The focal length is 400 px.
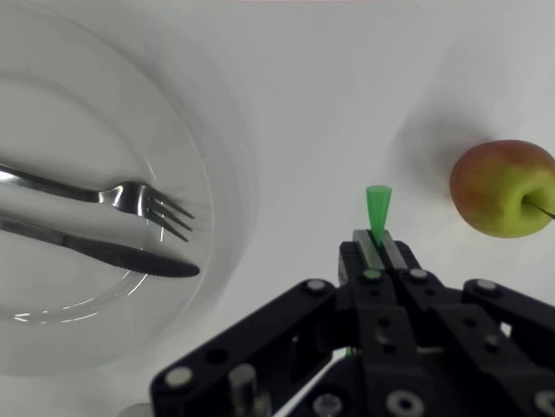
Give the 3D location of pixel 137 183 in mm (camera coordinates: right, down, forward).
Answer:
(-91, -17, 264)

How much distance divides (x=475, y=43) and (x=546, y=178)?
0.339 ft

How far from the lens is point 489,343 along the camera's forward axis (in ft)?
0.284

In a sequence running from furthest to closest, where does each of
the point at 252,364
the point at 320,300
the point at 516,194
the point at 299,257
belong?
the point at 299,257
the point at 516,194
the point at 320,300
the point at 252,364

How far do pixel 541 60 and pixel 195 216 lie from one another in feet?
0.874

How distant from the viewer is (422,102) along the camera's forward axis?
27.8 centimetres

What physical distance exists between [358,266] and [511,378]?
6.7 centimetres

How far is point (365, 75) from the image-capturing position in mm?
267

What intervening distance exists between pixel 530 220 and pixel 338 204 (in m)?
0.128

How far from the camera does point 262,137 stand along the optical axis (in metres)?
0.277

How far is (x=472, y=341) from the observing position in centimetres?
8.7

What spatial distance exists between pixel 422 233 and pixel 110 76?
250 mm

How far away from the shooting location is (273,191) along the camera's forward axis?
11.53 inches

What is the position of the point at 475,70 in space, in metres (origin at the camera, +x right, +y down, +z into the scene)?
(0.139, -0.097, 0.272)

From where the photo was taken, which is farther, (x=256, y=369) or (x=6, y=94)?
(x=6, y=94)

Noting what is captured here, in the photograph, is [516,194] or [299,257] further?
[299,257]

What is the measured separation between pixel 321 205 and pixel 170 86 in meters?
0.135

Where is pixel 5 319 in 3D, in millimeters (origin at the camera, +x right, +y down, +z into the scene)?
(-196, 80, 295)

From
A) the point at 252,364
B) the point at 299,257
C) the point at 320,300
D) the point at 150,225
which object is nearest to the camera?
the point at 252,364

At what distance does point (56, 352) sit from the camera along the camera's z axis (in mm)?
302

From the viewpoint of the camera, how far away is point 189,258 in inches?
10.97

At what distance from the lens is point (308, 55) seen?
0.259 meters

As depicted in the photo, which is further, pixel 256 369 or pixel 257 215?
pixel 257 215
